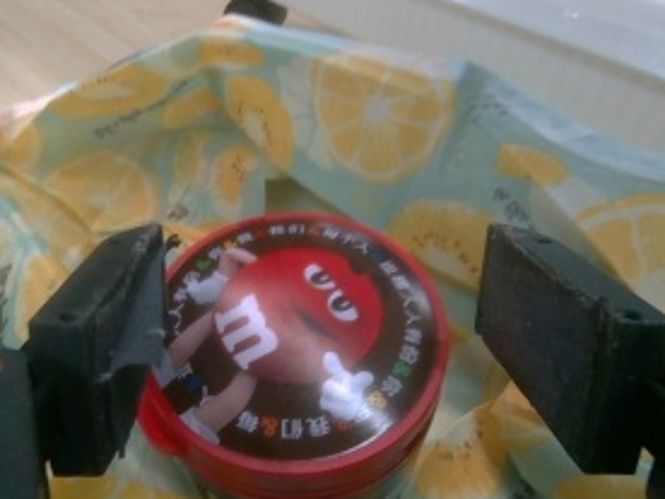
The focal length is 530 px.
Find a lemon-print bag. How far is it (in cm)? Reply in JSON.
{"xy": [256, 119], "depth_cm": 20.9}
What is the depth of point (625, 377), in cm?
6.8
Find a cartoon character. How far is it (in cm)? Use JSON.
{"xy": [292, 319], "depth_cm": 10.9}
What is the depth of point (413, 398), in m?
0.098
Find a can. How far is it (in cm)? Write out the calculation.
Location: (292, 394)
Edges: (166, 338), (438, 391)
Apparent size = sqrt((438 - 166)^2 + (391 - 338)^2) = 277 px
Real size ≈ 5.0 cm
Distance from the camera = focal length * real size / apparent size = 530 * 5.0 / 277 = 9.6 cm
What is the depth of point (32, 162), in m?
0.217
